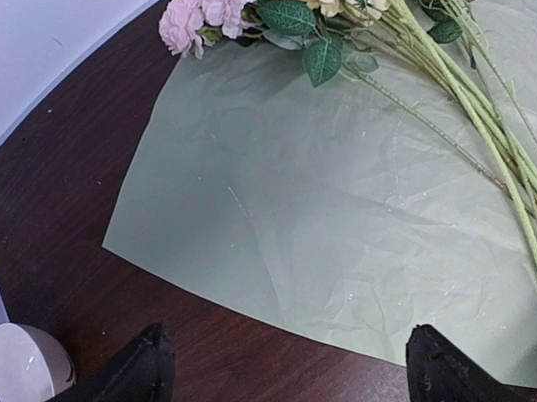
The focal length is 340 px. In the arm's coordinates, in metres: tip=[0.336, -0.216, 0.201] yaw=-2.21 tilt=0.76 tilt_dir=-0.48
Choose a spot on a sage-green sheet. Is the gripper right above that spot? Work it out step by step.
Sage-green sheet: at (299, 206)
Spot straight below the gripper: (322, 304)
Gap right in the image: about -0.020 m
Gap up in the image: about 0.085 m
Image right, in the arm's axes = (cos(yaw), sin(yaw)) = (cos(-2.21), sin(-2.21)) = (-0.597, -0.803)
Image up, in the arm's axes = (-sin(yaw), cos(yaw)) = (0.803, -0.597)
Move = gap right * image right + gap up * image up = -0.020 * (-0.597, -0.803) + 0.085 * (0.803, -0.597) = (0.080, -0.035) m
Goal = tip + move = (0.336, -0.216) + (0.080, -0.035) = (0.416, -0.251) m
Length of the move = sqrt(0.080^2 + (-0.035)^2) = 0.087 m
Lined up (within 0.02 m)? 0.087 >= 0.02, so no
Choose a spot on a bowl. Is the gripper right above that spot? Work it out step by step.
Bowl: at (30, 366)
Spot straight below the gripper: (322, 304)
Gap right in the image: about -0.317 m
Gap up in the image: about -0.107 m
Image right, in the arm's axes = (cos(yaw), sin(yaw)) = (cos(-2.21), sin(-2.21)) = (-0.597, -0.803)
Image up, in the arm's axes = (-sin(yaw), cos(yaw)) = (0.803, -0.597)
Move = gap right * image right + gap up * image up = -0.317 * (-0.597, -0.803) + (-0.107) * (0.803, -0.597) = (0.103, 0.318) m
Goal = tip + move = (0.336, -0.216) + (0.103, 0.318) = (0.439, 0.102) m
Length of the move = sqrt(0.103^2 + 0.318^2) = 0.334 m
Lined up (within 0.02 m)? 0.334 >= 0.02, so no
